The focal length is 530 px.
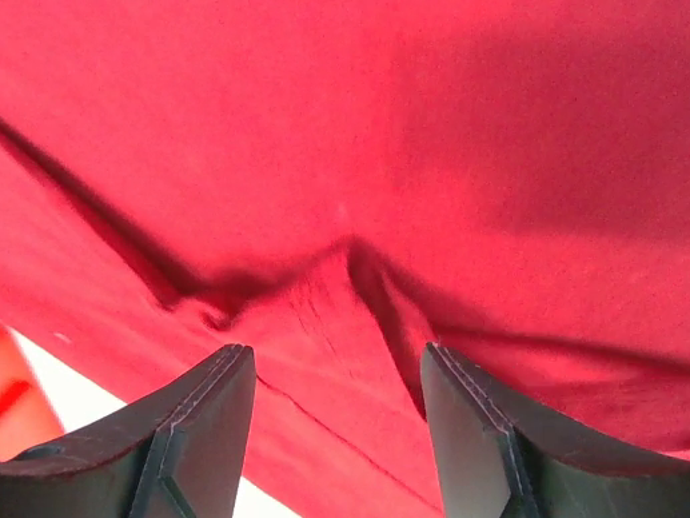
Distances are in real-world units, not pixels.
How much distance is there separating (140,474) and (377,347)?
0.465 ft

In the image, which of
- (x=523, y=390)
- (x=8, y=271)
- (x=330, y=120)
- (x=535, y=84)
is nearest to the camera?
(x=535, y=84)

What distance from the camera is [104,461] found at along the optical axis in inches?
2.53

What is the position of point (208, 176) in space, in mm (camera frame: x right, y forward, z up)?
(-51, 197, 31)

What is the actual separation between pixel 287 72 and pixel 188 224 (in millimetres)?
79

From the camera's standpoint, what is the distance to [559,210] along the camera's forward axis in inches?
6.46

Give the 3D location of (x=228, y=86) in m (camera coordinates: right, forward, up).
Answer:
(-0.038, 0.174, 0.057)

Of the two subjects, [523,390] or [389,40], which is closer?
[389,40]

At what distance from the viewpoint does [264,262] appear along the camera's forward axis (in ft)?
0.69

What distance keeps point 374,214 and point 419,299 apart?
0.128ft

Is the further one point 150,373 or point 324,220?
point 150,373

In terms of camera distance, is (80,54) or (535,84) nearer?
(535,84)

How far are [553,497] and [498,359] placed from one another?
0.15 meters

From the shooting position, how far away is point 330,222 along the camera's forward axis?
7.55 inches

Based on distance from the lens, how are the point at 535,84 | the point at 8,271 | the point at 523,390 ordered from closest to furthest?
the point at 535,84
the point at 523,390
the point at 8,271

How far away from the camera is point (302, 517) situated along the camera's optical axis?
320mm

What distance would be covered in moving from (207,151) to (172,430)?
13.0cm

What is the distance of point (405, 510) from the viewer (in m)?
0.29

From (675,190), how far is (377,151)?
8.8 centimetres

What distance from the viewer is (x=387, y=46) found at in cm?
15.2

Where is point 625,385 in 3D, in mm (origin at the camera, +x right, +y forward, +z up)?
(104, 193, -47)

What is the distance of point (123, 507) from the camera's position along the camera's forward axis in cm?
6.2

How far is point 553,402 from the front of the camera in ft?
0.68
